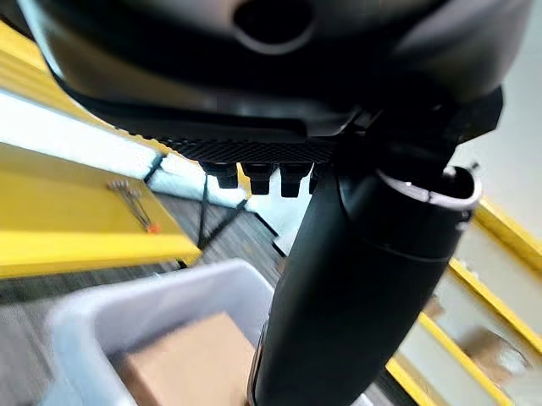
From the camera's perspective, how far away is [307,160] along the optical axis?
0.087m

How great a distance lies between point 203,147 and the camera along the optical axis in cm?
8.3

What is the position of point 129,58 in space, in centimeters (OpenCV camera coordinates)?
(-2.9, -2.9, 4.7)

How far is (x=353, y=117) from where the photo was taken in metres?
0.063

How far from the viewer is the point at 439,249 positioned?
7.4 cm

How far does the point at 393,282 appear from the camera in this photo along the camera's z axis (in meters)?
0.078

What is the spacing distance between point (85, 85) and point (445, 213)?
9.1 centimetres

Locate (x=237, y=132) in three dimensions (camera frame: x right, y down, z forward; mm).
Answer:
(-12, -21, 66)

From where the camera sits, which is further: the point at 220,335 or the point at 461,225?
the point at 220,335

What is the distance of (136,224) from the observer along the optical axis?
811 mm

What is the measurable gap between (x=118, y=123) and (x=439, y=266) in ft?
0.314

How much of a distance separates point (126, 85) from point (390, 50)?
0.172ft

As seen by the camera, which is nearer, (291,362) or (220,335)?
(291,362)

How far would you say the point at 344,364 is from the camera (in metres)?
0.093

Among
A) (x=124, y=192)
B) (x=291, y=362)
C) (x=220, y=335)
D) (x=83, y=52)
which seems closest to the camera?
(x=83, y=52)

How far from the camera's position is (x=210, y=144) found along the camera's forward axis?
0.260ft

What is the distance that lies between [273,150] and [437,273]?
0.208 feet

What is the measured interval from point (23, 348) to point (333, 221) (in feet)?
2.677

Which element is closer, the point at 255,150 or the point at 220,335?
the point at 255,150

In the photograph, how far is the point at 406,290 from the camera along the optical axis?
0.079m

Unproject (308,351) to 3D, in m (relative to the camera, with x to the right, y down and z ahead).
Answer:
(0.009, 0.050, 0.094)

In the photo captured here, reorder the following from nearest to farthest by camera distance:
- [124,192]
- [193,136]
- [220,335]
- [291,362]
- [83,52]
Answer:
[83,52]
[193,136]
[291,362]
[220,335]
[124,192]

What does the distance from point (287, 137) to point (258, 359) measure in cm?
10.4
